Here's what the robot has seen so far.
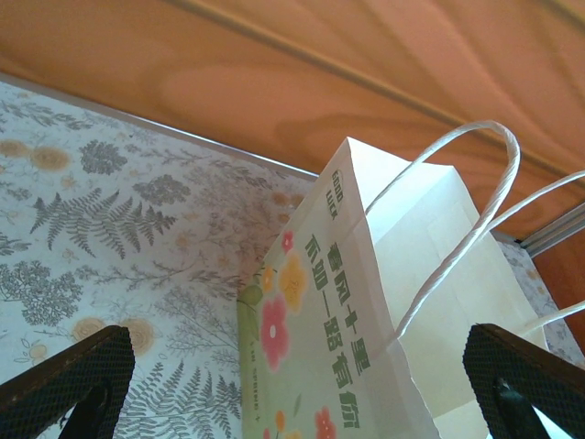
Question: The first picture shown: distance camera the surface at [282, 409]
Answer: 29.1 cm

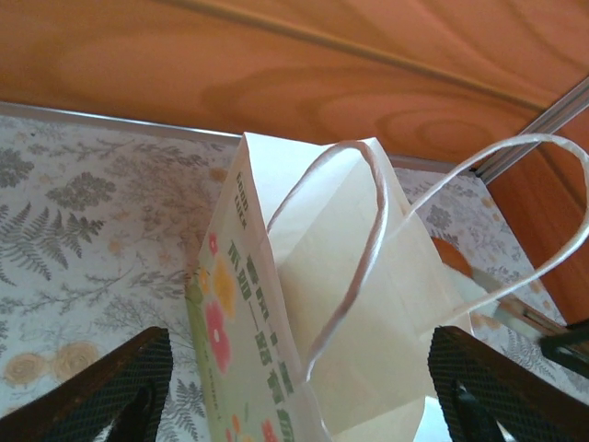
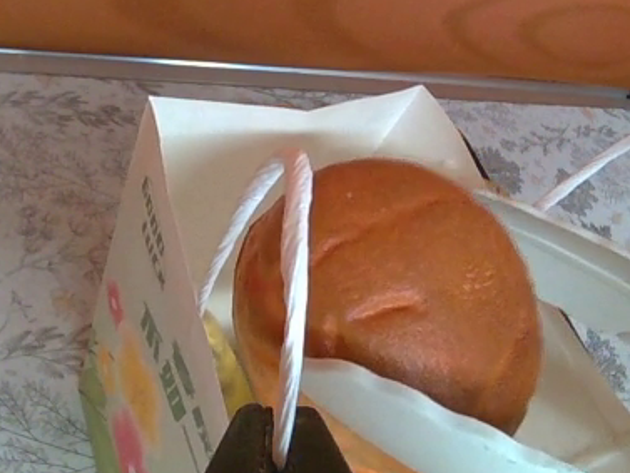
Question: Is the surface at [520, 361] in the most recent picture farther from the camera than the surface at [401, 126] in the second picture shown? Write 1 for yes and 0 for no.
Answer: 0

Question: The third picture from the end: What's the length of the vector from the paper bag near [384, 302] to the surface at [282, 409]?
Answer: 16.0 cm

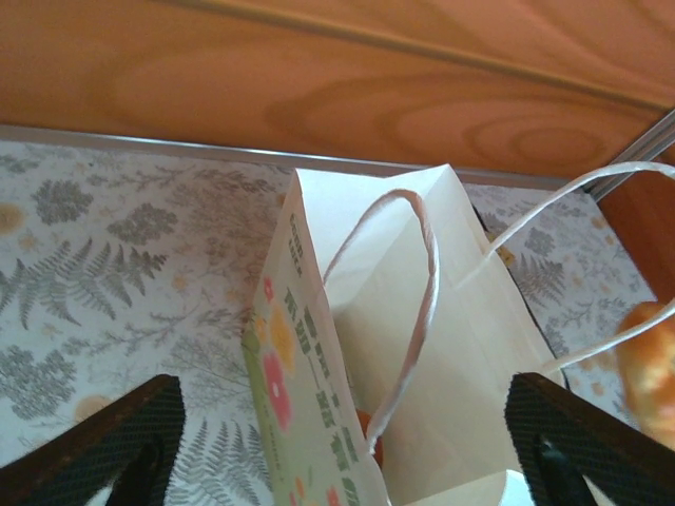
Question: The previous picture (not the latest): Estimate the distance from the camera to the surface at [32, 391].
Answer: 38.9 cm

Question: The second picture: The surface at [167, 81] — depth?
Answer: 51.9 cm

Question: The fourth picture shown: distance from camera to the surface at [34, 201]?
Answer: 44.3 cm

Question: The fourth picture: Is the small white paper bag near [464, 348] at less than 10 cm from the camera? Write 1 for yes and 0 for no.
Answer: 0

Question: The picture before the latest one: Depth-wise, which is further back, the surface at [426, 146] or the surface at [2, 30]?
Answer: The surface at [2, 30]

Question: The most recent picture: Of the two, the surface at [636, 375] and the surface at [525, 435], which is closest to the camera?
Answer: The surface at [525, 435]

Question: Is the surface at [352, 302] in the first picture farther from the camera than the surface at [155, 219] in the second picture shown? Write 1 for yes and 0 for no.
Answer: 0

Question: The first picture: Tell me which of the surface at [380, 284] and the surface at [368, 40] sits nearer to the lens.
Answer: The surface at [380, 284]

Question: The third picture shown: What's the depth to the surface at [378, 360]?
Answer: 15.1 cm

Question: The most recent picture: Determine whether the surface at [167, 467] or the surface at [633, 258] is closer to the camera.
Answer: The surface at [167, 467]

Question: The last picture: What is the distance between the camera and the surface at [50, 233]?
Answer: 43.1 cm

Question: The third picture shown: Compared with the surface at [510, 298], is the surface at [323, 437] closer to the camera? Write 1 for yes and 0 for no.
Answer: 1

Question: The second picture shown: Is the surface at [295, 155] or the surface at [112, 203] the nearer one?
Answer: The surface at [295, 155]

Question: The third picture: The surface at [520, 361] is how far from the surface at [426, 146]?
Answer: 10.5 cm

